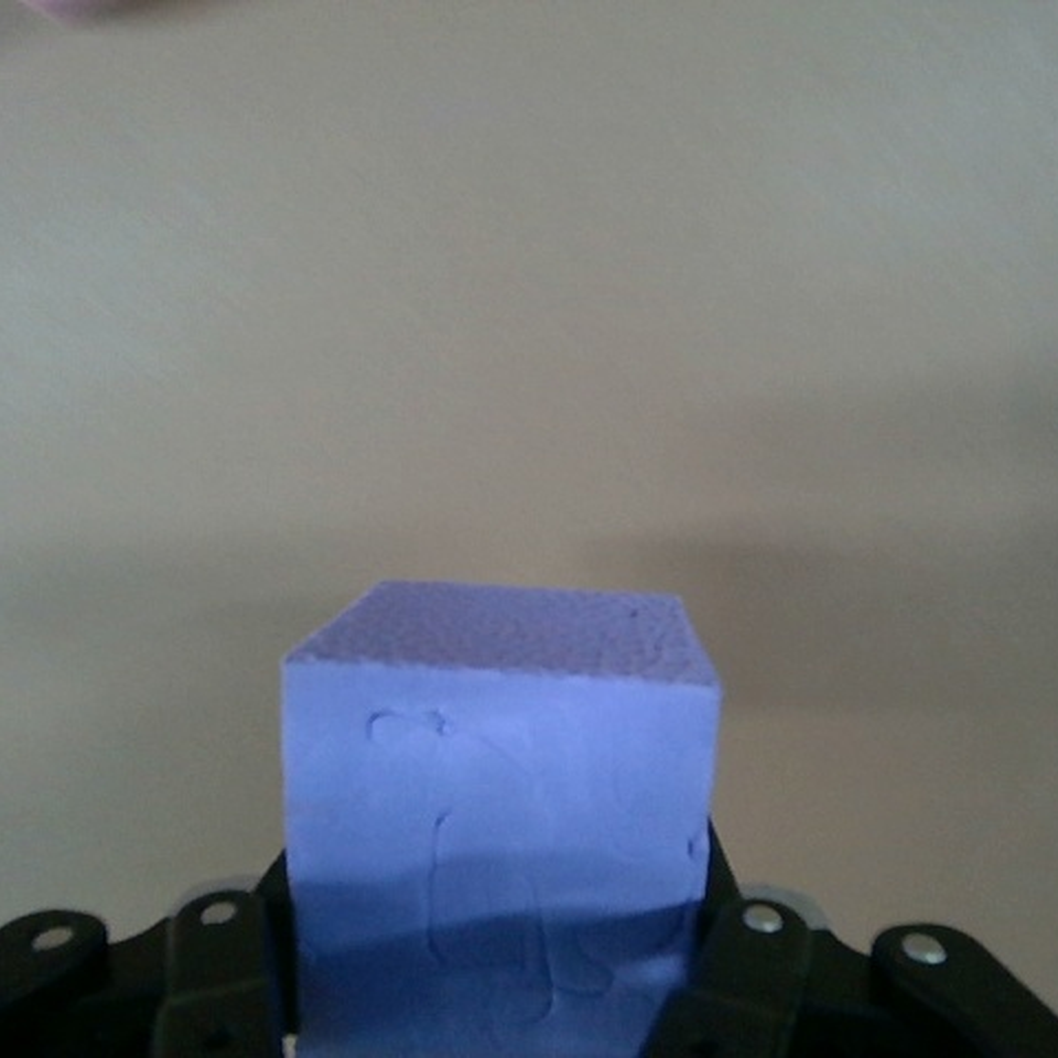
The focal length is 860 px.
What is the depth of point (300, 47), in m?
0.236
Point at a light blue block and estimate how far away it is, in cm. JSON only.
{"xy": [503, 748], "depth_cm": 11.2}
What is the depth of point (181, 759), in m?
0.283
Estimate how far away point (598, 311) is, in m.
0.251
